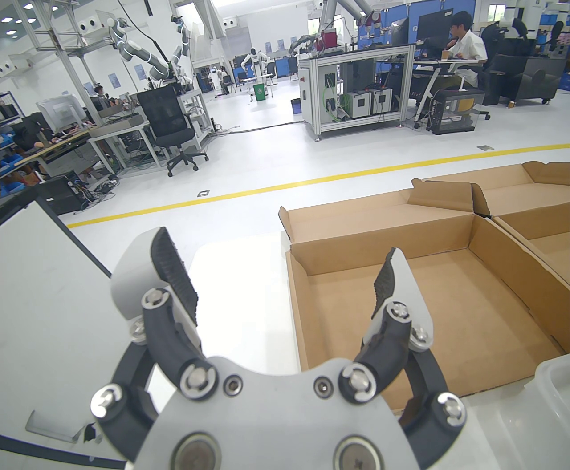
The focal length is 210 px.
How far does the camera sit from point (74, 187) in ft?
8.39

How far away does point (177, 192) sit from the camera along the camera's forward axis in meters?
2.43

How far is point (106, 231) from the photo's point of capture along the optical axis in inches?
81.36

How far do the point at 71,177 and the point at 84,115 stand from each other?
141.4 cm

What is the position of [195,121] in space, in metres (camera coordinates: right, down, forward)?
(-1.308, -1.869, 3.337)

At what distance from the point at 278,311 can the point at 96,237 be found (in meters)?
2.44

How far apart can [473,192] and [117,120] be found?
165.53 inches

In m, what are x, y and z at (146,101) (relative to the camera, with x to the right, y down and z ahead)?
(-1.675, -1.741, 2.603)

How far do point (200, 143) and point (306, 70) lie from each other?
74.97 inches

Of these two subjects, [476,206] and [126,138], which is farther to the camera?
[126,138]

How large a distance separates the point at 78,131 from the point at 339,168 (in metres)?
3.84

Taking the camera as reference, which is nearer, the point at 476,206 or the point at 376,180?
the point at 476,206

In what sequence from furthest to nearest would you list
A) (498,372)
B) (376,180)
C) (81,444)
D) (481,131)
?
1. (481,131)
2. (376,180)
3. (81,444)
4. (498,372)

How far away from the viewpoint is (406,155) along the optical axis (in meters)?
2.17

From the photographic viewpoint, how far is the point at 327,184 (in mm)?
1981

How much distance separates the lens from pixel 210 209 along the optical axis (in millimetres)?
2005

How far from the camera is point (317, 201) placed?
5.942 feet

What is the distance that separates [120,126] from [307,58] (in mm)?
2703

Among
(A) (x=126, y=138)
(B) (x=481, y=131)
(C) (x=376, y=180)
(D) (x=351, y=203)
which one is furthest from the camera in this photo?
(A) (x=126, y=138)

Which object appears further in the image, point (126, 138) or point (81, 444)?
point (126, 138)

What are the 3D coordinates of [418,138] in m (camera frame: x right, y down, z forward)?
(1.663, -1.173, 2.430)

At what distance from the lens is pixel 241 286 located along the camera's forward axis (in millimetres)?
390

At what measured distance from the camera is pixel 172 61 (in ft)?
10.63
